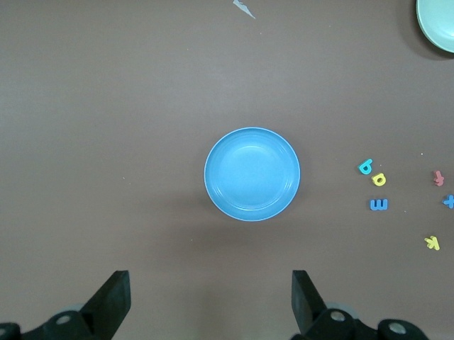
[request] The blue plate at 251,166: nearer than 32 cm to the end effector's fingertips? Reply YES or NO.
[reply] NO
